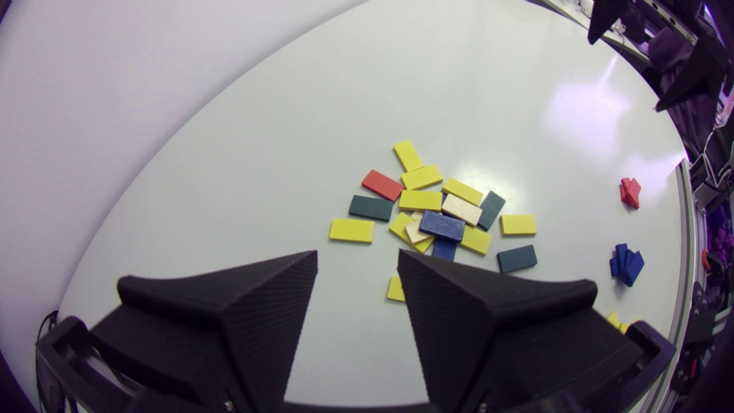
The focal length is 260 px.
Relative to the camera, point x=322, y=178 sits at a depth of 29.3 centimeters.
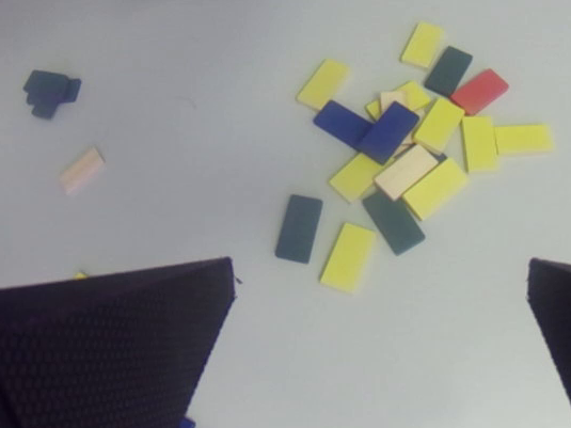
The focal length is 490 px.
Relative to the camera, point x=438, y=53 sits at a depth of 34.1 centimeters.
